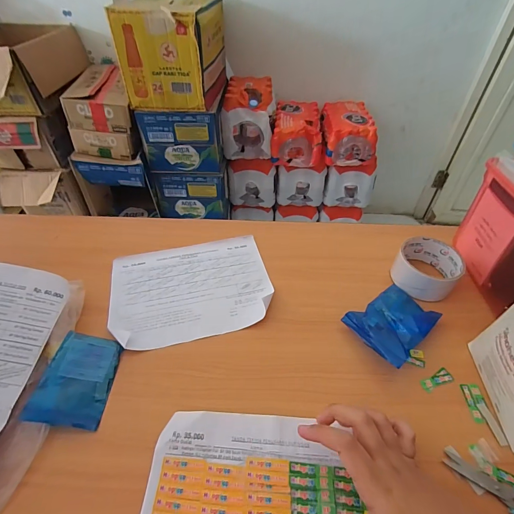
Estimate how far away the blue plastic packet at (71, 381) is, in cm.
33.2
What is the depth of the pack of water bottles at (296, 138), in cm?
127.7
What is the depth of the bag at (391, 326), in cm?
38.0
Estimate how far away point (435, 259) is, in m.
0.408
